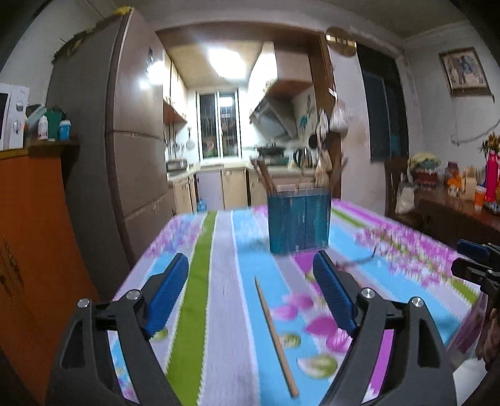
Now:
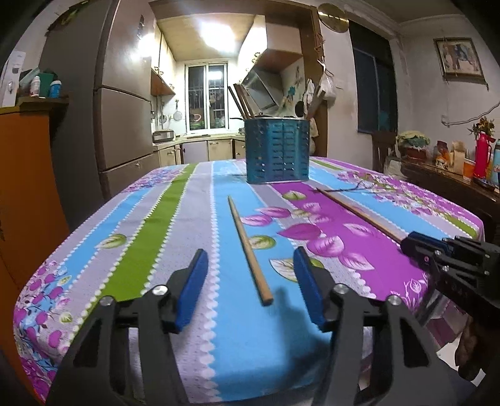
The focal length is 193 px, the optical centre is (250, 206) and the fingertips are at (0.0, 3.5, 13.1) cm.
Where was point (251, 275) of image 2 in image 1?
[283, 375]
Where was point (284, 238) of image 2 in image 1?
[307, 334]
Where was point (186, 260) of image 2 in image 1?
[230, 368]
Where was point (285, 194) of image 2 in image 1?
[308, 273]
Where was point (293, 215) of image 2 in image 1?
[316, 305]
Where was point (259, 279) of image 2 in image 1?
[289, 379]
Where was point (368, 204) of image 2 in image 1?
[383, 281]
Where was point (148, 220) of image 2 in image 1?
[183, 310]
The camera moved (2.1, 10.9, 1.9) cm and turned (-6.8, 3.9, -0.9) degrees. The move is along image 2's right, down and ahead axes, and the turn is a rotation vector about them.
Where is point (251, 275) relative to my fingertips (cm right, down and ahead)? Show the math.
Same point in image 1: (283, 375)
Lens distortion: too large to triangulate
Depth ≈ 14.9 cm
Right of the camera ≈ 0.1 cm
Down from the camera ≈ 5.6 cm
From the fingertips = (right, down, depth) − fingertips = (0.1, 5.6, 14.9) − (0.0, 3.5, 13.1) = (0.1, 2.1, 1.8) cm
Between the fingers? no
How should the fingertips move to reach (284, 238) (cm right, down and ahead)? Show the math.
Same point in image 1: (307, 334)
Lens distortion: too large to triangulate
Depth ≈ 20.1 cm
Right of the camera = (x − centre x) × depth ÷ focal length = (284 − 250) × 20.1 ÷ 193 = 3.5 cm
Down from the camera = (y − centre y) × depth ÷ focal length = (238 − 206) × 20.1 ÷ 193 = 3.3 cm
From the fingertips = (right, down, depth) − fingertips = (3.5, 3.3, 20.1) − (0.0, 3.5, 13.1) = (3.5, -0.2, 7.0) cm
Between the fingers? no
